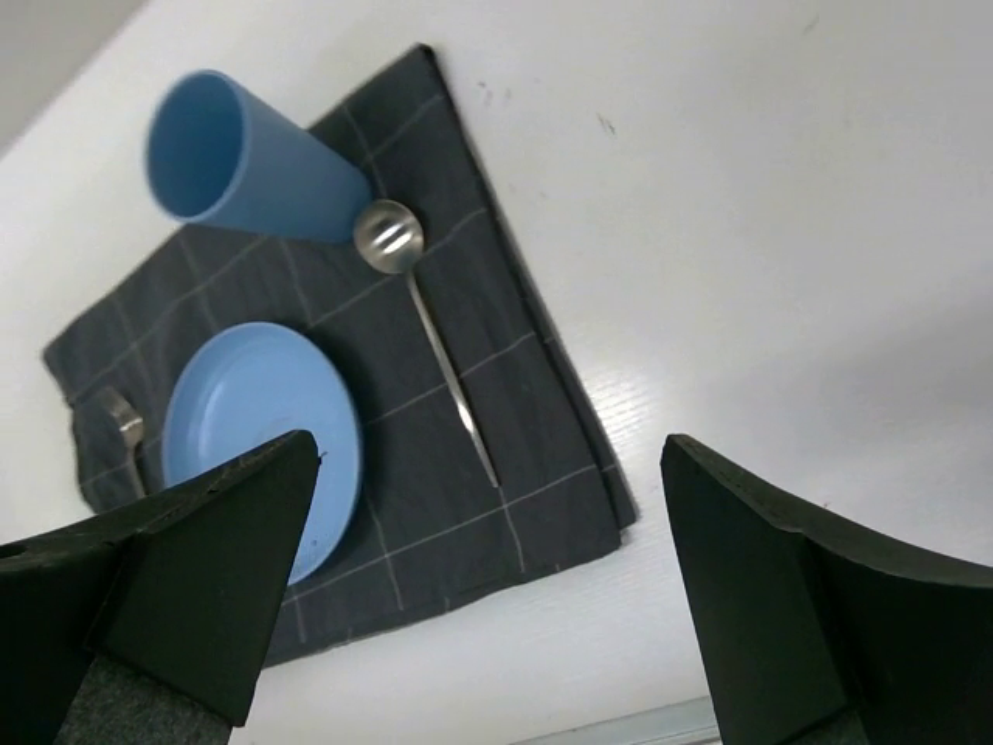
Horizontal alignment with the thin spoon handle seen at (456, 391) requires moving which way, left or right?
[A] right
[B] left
[B]
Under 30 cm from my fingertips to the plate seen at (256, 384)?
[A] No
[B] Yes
[A]
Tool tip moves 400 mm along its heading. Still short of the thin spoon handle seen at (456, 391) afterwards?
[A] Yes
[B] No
[B]
